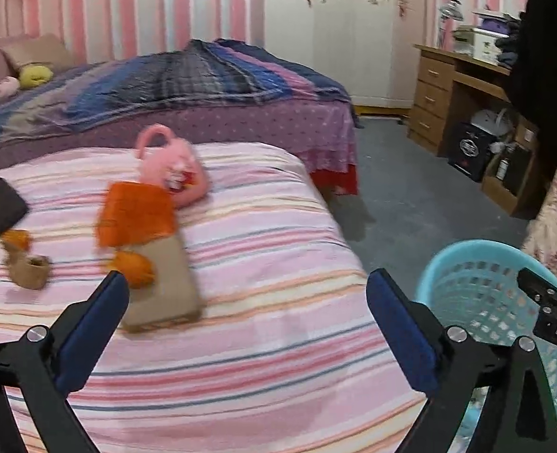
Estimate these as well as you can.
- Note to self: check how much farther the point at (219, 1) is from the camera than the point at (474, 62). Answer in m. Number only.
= 0.78
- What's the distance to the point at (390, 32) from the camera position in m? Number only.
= 2.00
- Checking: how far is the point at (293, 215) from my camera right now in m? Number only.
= 0.33
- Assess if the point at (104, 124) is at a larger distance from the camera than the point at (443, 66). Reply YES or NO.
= NO
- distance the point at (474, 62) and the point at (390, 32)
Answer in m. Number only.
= 1.06
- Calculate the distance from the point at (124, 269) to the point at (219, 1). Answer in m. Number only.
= 2.76
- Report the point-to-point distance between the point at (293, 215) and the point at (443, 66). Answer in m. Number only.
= 1.90
